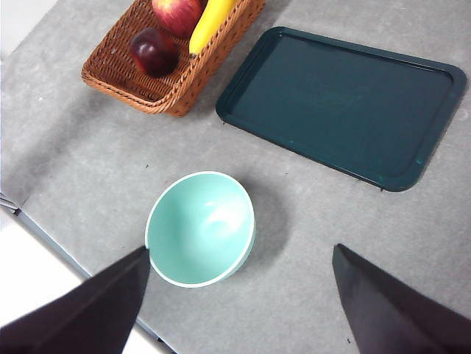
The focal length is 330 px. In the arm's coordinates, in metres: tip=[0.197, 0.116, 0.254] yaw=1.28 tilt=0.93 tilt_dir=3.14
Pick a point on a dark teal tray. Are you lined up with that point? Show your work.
Dark teal tray: pixel (365, 110)
Spot straight below the gripper: (326, 319)
Offset right in the picture: about 0.073 m
Offset up in the picture: about 0.218 m
Picture right, in the arm's axes = (cos(yaw), sin(yaw)) = (cos(1.28), sin(1.28)) = (0.287, 0.958)
Picture up, in the arm's axes = (-sin(yaw), cos(yaw)) = (-0.958, 0.287)
Move = offset right * picture right + offset up * picture up = 0.073 * (0.287, 0.958) + 0.218 * (-0.958, 0.287) = (-0.188, 0.133) m
New position = tip + move = (0.197, 0.116) + (-0.188, 0.133) = (0.009, 0.249) m
Distance to move = sqrt((-0.188)^2 + 0.133^2) = 0.230 m
Lined up (within 0.02 m)? 0.230 >= 0.02, so no
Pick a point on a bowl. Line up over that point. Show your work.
Bowl: pixel (200, 228)
Spot straight below the gripper: (326, 319)
Offset right in the picture: about -0.131 m
Offset up in the picture: about 0.101 m
Picture right, in the arm's axes = (cos(yaw), sin(yaw)) = (cos(1.28), sin(1.28)) = (0.287, 0.958)
Picture up, in the arm's axes = (-sin(yaw), cos(yaw)) = (-0.958, 0.287)
Move = offset right * picture right + offset up * picture up = -0.131 * (0.287, 0.958) + 0.101 * (-0.958, 0.287) = (-0.134, -0.097) m
New position = tip + move = (0.197, 0.116) + (-0.134, -0.097) = (0.063, 0.019) m
Distance to move = sqrt((-0.134)^2 + (-0.097)^2) = 0.165 m
Lined up to begin with (within 0.02 m)? 0.165 >= 0.02, so no
